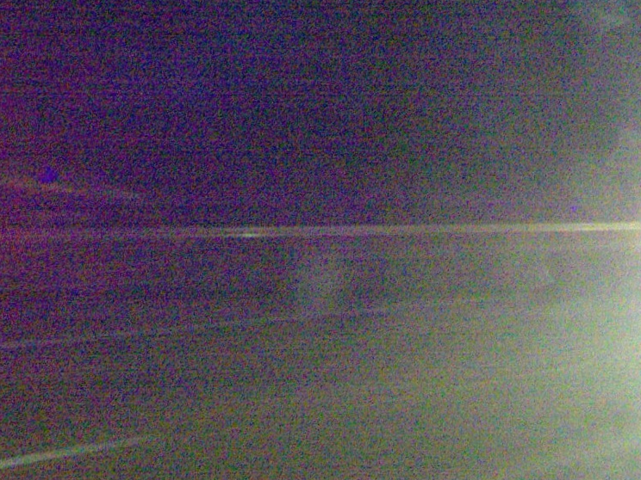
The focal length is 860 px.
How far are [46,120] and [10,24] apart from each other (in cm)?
809

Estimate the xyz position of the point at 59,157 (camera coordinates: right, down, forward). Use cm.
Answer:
(-1290, -402, 4490)

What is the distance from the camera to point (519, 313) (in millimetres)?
10182

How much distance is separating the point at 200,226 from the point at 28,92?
886 inches

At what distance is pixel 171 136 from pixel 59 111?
520 inches

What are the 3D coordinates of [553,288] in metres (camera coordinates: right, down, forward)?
(3.61, 0.74, 12.94)

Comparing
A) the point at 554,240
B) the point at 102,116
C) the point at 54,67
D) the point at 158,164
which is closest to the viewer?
the point at 554,240

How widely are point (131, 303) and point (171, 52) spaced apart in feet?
165

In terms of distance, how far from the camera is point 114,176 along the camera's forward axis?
44.5 meters

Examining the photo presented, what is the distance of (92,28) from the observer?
43969 mm

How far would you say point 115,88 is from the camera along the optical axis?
4290 centimetres

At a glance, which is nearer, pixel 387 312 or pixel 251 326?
pixel 251 326

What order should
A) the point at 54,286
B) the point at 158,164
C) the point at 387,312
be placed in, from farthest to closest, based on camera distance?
the point at 158,164
the point at 54,286
the point at 387,312

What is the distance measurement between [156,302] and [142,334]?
102 inches

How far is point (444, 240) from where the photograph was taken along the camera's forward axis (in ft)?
102

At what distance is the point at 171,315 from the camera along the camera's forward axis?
10.3m

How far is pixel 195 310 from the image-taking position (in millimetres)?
10190

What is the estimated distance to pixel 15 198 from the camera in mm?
37387

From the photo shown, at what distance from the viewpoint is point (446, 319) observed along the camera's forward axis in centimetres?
999

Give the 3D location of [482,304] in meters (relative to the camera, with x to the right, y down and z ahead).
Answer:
(2.18, 0.82, 11.28)

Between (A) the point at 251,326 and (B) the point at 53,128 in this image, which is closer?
(A) the point at 251,326

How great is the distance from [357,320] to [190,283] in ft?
16.3

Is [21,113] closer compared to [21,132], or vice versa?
[21,132]
